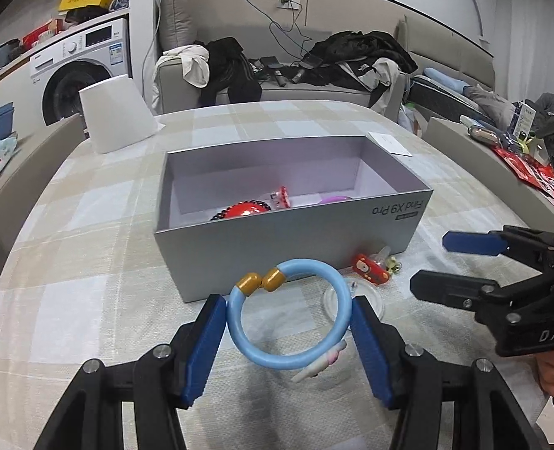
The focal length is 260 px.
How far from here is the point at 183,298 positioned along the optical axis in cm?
15.3

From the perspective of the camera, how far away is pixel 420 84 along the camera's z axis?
1.604 m

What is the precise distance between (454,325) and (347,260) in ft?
0.320

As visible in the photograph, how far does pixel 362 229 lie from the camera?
0.523ft

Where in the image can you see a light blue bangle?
(282, 321)

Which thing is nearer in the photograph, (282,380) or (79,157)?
(282,380)

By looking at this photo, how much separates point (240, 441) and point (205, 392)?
33 mm

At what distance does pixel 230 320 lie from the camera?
0.112 metres

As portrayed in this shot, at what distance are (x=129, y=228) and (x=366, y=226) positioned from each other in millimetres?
202

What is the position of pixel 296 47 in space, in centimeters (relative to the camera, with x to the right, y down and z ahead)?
(11.6, -118.7, 139.5)

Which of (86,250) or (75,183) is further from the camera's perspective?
(75,183)

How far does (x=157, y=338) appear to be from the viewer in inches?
5.30

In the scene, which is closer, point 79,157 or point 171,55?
point 79,157

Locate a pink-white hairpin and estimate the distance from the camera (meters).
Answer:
(323, 364), 0.092 meters

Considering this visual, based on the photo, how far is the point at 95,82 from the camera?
2.827ft

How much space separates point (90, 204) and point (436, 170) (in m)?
0.470

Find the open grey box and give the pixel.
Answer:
(286, 255)

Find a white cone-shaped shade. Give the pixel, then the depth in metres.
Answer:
[116, 114], 0.321 metres

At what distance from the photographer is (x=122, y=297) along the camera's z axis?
0.507ft

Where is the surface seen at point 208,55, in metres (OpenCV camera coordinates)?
(-0.325, -0.792, 0.970)

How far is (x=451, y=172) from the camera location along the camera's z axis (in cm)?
33.1
